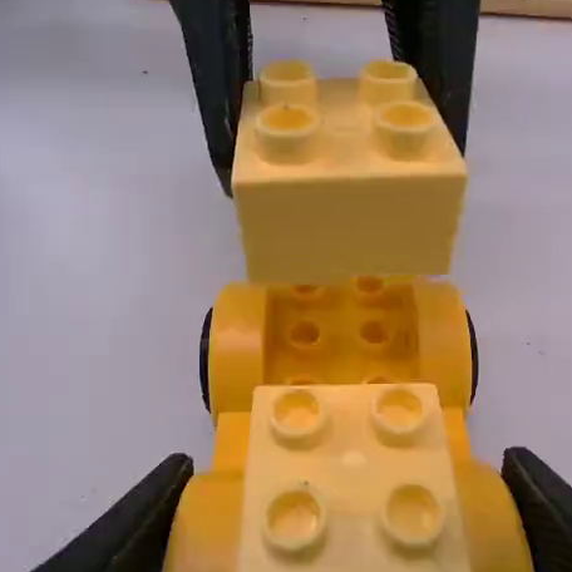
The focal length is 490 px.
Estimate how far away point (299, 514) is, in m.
0.072
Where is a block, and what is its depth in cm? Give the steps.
Pixel: (351, 511)
Opposite edges: (245, 489), (455, 489)
Size in the image = 455 - 245 = 210 px
Physical size ~ 3.2 cm
Depth = focal length * physical size / size in the image = 490 * 3.2 / 210 = 7.5 cm
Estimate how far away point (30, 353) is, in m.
0.136
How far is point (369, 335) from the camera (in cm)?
11.8
